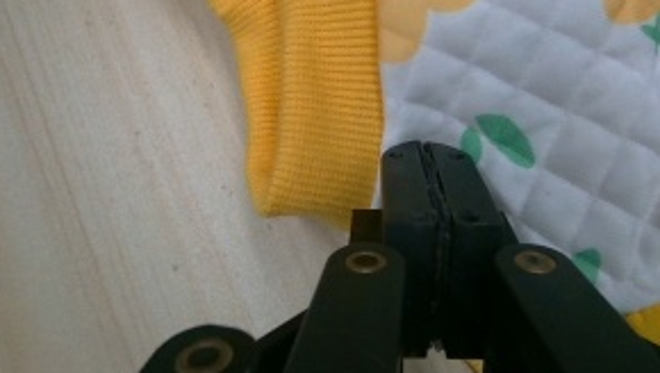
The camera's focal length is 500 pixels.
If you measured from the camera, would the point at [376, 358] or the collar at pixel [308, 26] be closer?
point at [376, 358]

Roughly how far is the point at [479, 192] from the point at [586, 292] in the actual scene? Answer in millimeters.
24

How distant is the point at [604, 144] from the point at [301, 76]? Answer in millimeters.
59

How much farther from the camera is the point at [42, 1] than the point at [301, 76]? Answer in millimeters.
46

